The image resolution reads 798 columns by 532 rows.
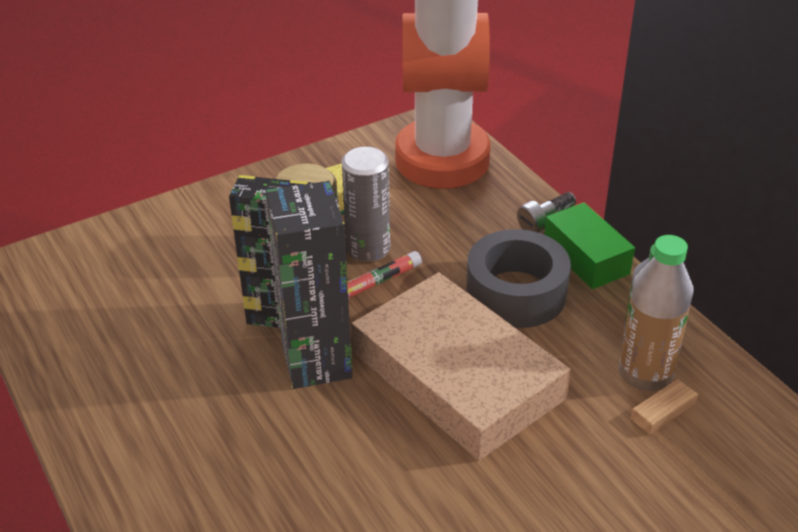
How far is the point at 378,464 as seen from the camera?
1071 mm

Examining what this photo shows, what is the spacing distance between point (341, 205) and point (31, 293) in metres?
0.380

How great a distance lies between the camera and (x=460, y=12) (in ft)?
4.099

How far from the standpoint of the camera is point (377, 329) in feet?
3.773

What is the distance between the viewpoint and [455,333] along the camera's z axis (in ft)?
3.754

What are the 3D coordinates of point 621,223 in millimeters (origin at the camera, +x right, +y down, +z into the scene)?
(388, -75, 1916)

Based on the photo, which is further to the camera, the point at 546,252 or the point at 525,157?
the point at 525,157

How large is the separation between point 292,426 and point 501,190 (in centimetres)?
46.1

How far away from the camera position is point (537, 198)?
1.393 metres

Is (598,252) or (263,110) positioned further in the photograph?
(263,110)

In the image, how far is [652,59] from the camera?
5.557 ft

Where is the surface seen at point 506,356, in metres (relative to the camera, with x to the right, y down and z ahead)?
(0.110, 0.092, 1.119)

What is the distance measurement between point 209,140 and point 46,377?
5.143ft

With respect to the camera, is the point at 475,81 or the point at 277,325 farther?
the point at 475,81

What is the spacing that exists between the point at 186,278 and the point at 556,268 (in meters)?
0.428

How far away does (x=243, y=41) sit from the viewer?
303.3 centimetres

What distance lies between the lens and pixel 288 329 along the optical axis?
3.577 feet
